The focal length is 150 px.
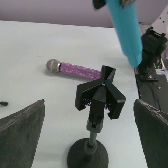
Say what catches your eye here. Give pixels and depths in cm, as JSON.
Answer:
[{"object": "purple microphone", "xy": [81, 70], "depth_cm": 54.5}]

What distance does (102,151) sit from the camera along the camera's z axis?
1.324 ft

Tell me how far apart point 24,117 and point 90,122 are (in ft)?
0.308

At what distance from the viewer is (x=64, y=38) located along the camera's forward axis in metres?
0.710

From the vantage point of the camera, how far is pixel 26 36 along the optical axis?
710 mm

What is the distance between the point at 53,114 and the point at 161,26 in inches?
17.81

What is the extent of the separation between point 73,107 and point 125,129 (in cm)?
17.8

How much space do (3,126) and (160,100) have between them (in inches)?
20.65

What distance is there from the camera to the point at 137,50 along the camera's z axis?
0.229m

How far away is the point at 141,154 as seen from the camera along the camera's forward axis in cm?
40.7

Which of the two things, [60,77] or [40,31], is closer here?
[60,77]

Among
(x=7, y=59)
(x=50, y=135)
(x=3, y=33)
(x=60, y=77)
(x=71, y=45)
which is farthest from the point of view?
(x=3, y=33)

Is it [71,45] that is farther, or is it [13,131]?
[71,45]

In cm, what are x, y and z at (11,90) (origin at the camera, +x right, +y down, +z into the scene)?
(-24.9, 2.2, 52.9)

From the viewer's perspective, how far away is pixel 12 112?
1.571 feet

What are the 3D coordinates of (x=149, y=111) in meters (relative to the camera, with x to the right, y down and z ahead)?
(0.048, 0.020, 0.108)

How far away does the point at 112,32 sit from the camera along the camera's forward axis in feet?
2.451

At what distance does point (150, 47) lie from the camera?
0.508m
